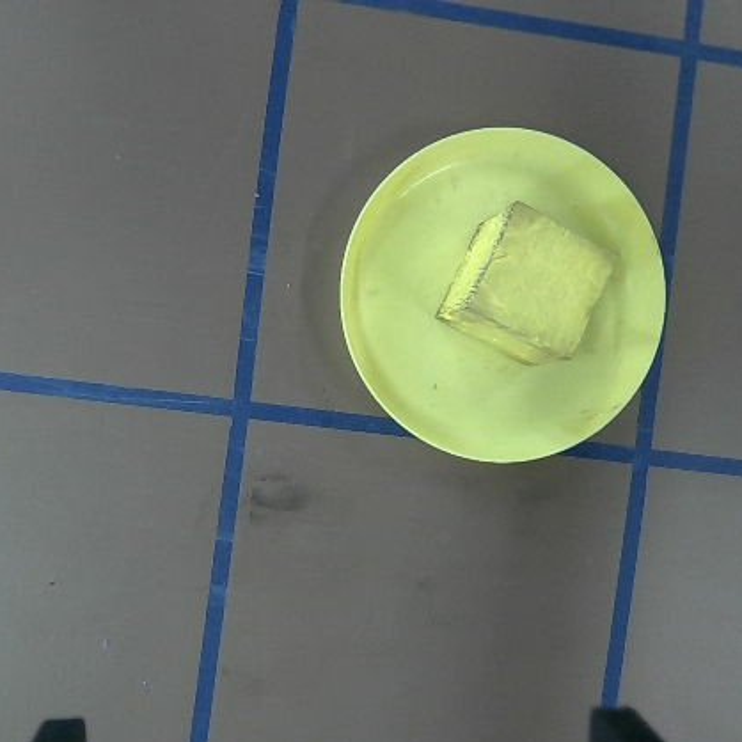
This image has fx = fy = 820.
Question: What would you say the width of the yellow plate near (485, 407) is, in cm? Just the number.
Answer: 18.3

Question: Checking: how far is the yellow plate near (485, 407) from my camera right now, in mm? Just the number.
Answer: 470

